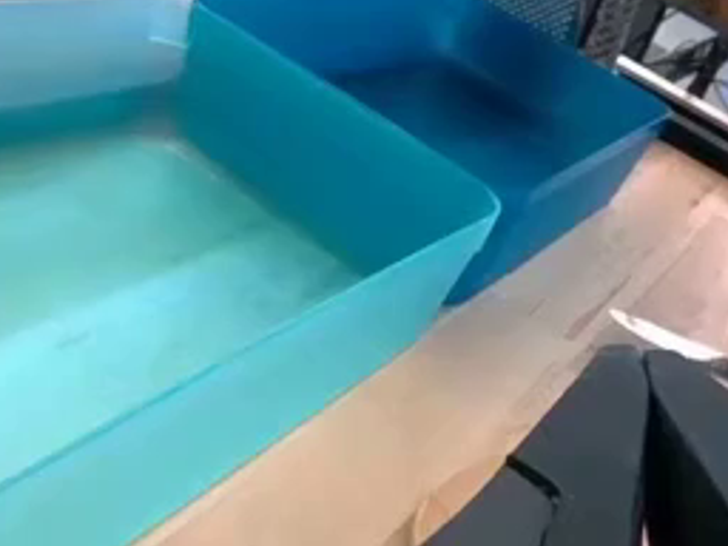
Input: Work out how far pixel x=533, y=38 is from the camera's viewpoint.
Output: Looking through the camera, pixel x=533, y=38 is about 599 millimeters away.
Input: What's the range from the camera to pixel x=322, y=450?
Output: The picture puts pixel x=322, y=450 at a depth of 298 millimeters.
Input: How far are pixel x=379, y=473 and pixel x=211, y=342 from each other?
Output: Pixel x=211, y=342 lies at a distance from pixel x=379, y=473 of about 74 millimeters.
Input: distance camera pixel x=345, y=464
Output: The z-distance from the camera to pixel x=345, y=464 is 296 millimeters.
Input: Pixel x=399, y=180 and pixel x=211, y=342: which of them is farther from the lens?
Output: Between pixel x=399, y=180 and pixel x=211, y=342, the one lying at greater depth is pixel x=399, y=180.
